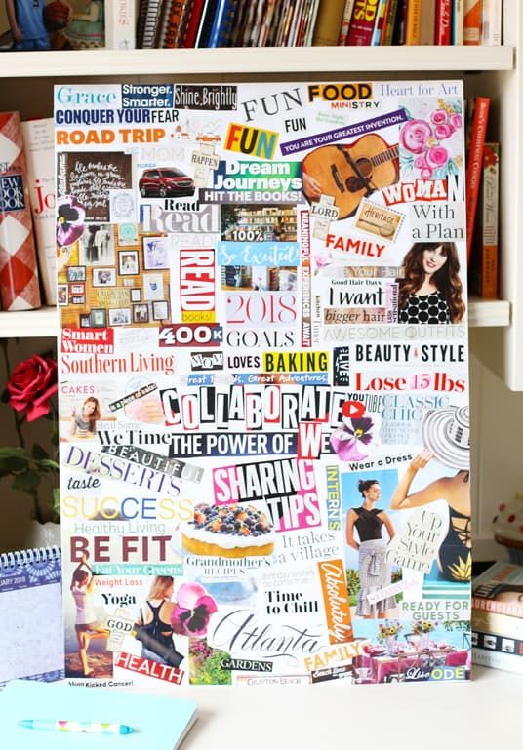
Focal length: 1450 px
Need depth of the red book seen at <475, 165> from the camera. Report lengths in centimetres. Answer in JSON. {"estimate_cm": 188.7}
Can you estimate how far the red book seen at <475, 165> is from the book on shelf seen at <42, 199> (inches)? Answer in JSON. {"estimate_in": 22.5}
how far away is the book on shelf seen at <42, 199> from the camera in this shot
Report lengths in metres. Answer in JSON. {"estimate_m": 1.920}
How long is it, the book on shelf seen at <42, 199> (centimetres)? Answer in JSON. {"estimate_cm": 24.4}
